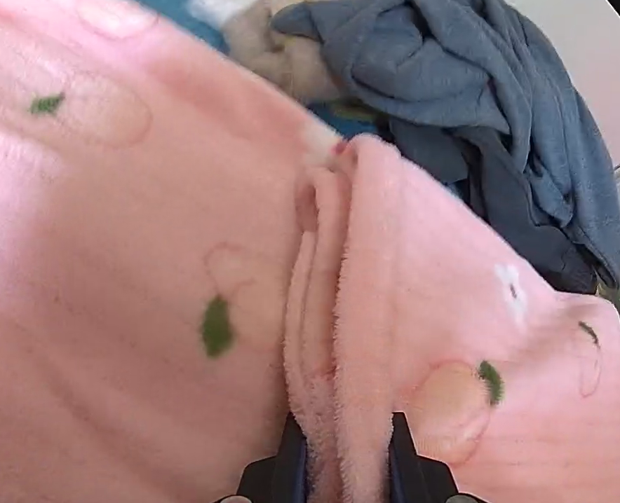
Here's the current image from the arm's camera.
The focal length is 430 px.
Operator: The spot at pixel (x=62, y=86) vs the pink fleece garment at pixel (x=47, y=254): is the first one nearer the camera? Yes or no?
Robot: No.
Operator: Any idea how far the pink fleece garment at pixel (x=47, y=254) is from the spot at pixel (x=5, y=185)? Answer in millimetres. Write numbers in words.
Robot: Twenty-six millimetres.
Operator: Tell which is farther away: the spot at pixel (x=512, y=202) or the spot at pixel (x=5, y=185).
Robot: The spot at pixel (x=512, y=202).
Operator: How much distance separates the camera from the spot at pixel (x=386, y=480)? Answer in millimetres. Write numbers in words.
Robot: Ninety-two millimetres.
Operator: Give me the depth of the spot at pixel (x=403, y=99). Answer in millimetres. Write numbers in words.
Robot: Two hundred thirty-four millimetres.
Operator: Depth estimate for the spot at pixel (x=98, y=450), please. Answer in millimetres. Write numbers in words.
Robot: Eighty millimetres.
